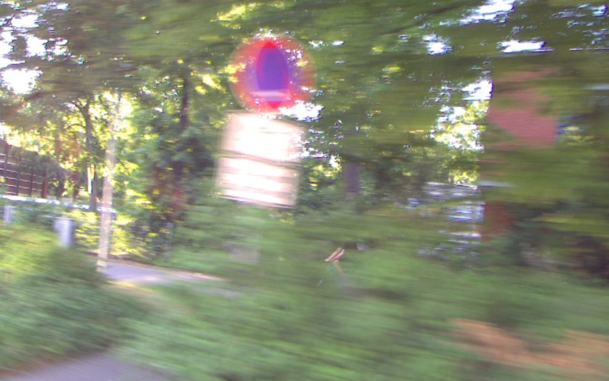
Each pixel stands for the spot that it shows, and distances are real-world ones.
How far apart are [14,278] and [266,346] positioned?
4.98 meters

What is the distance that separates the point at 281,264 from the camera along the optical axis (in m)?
4.64

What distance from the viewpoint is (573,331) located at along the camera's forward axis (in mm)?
4382

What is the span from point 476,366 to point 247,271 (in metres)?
16.5

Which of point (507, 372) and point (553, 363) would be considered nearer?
point (553, 363)

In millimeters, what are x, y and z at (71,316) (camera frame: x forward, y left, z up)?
(6671, 2785, -1442)

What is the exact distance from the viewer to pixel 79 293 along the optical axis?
25.9 ft

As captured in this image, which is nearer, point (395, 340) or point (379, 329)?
point (379, 329)

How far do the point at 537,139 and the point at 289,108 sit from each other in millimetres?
1924

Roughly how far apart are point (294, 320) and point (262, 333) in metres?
0.75

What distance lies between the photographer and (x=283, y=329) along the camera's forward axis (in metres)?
4.41

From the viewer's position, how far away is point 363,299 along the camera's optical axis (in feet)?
16.1

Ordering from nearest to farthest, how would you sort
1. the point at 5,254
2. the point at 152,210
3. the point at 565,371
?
the point at 565,371
the point at 5,254
the point at 152,210

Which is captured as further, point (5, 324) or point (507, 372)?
point (5, 324)

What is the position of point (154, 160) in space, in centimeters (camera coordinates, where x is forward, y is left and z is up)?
(2046, 530, 101)

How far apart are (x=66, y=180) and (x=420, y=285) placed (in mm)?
59743

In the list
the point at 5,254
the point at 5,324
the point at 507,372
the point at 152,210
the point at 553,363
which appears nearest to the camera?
the point at 553,363

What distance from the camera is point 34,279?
8.11 m

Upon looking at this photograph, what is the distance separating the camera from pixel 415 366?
4.04m

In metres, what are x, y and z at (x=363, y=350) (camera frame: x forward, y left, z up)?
(4.65, -0.46, -1.21)

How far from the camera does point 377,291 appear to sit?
5514 millimetres

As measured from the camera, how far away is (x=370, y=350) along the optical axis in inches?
167

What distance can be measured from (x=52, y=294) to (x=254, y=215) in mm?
4571
